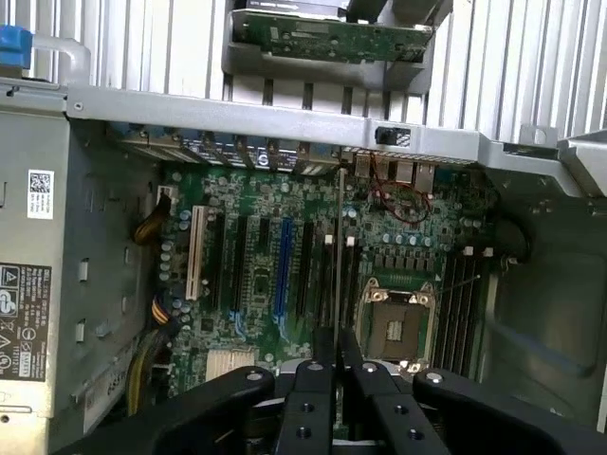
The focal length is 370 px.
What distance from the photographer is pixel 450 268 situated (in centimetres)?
36.7

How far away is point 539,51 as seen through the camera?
384mm

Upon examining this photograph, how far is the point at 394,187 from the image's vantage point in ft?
1.166

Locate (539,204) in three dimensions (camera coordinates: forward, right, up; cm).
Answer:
(30.8, 19.7, 2.3)

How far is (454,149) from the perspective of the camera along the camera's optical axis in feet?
0.683

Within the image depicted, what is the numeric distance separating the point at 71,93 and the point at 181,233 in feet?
0.556

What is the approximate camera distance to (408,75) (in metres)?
0.351

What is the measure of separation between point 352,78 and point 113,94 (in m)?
0.243

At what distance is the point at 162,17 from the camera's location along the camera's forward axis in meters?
0.352

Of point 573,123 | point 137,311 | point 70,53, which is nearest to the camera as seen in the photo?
point 70,53

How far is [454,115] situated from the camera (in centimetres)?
38.2

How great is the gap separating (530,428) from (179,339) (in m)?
0.326

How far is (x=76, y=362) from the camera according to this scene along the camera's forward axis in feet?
0.746

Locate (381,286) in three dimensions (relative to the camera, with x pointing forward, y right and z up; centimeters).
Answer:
(36.4, 7.7, -5.3)

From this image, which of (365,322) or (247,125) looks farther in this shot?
(365,322)

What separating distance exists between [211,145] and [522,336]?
305 millimetres

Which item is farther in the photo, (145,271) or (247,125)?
(145,271)
